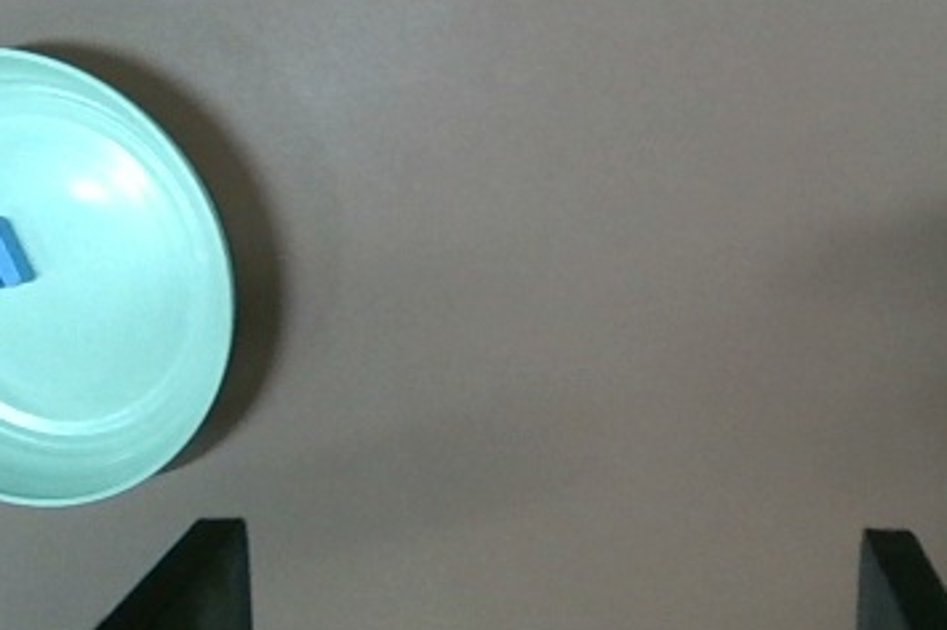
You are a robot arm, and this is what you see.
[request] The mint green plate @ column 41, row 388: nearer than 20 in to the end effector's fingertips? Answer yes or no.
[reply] Yes.
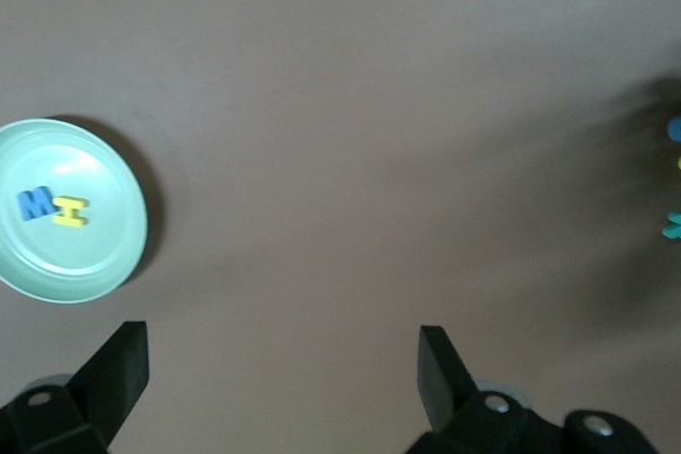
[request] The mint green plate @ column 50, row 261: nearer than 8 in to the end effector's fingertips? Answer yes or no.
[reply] No.
